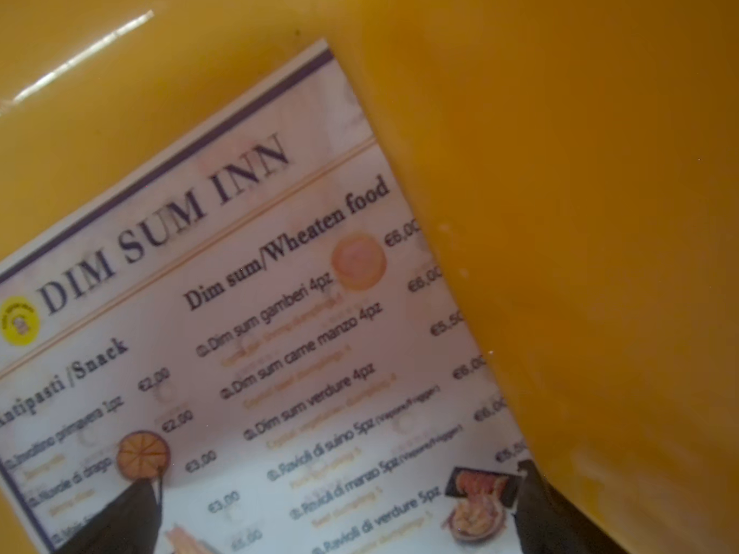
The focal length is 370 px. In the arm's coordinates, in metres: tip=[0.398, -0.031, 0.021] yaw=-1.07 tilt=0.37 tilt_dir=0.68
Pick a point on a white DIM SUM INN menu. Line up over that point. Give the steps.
White DIM SUM INN menu: pixel (223, 342)
Going straight down, the gripper lands at: (338, 487)
Error right in the image ≈ -0.030 m
Error up in the image ≈ 0.038 m
Image right, in the arm's axes = (cos(yaw), sin(yaw)) = (cos(-1.07), sin(-1.07)) = (0.480, -0.877)
Image up, in the arm's axes = (-sin(yaw), cos(yaw)) = (0.877, 0.480)
Move = error right * image right + error up * image up = -0.030 * (0.480, -0.877) + 0.038 * (0.877, 0.480) = (0.019, 0.045) m
New position = tip + move = (0.398, -0.031) + (0.019, 0.045) = (0.417, 0.014) m
Length of the move = sqrt(0.019^2 + 0.045^2) = 0.049 m
Lined up already (within 0.02 m)? 0.049 >= 0.02, so no
